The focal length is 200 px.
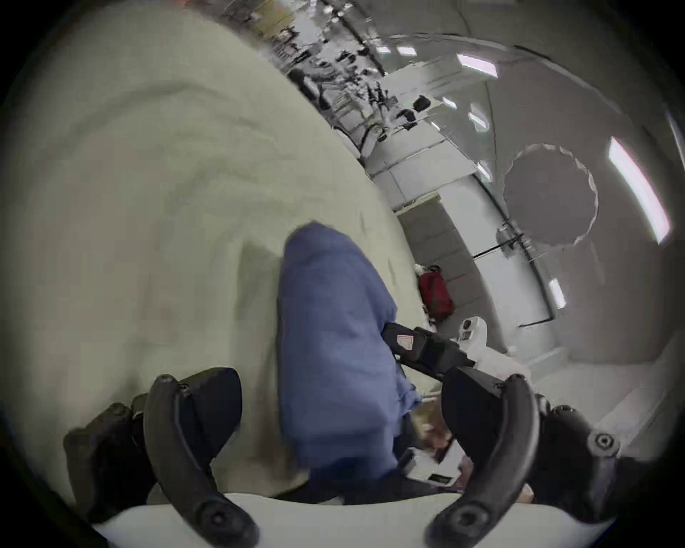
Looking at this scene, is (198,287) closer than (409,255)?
Yes

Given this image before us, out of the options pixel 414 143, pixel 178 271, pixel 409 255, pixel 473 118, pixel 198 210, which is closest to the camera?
pixel 178 271

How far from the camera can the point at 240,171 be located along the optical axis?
0.164m

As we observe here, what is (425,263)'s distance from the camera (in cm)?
118.7

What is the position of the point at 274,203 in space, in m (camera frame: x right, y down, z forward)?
(-0.071, -0.073, 0.193)

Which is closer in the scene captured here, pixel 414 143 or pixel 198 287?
pixel 198 287

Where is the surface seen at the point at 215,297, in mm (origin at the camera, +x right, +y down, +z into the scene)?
(-75, 13, 103)

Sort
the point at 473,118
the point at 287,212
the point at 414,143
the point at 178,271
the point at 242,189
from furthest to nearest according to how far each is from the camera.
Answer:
the point at 473,118 > the point at 414,143 > the point at 287,212 > the point at 242,189 > the point at 178,271

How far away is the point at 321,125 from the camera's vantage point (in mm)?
652

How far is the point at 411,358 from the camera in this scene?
0.727ft

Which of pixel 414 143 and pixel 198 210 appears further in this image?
pixel 414 143

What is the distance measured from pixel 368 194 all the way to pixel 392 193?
8.352 feet

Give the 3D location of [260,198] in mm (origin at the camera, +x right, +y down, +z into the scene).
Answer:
(-79, -74, 177)

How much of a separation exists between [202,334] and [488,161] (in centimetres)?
1040.7

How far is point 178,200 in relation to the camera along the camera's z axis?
0.098 m

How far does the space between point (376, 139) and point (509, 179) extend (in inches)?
69.20

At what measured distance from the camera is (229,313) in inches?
4.27

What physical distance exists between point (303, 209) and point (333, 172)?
0.262 m

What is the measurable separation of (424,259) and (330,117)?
4.177 m

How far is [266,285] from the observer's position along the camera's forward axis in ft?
0.471

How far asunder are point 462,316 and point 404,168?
295.6 cm

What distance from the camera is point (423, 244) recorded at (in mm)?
1241

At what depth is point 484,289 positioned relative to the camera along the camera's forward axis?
0.946 m
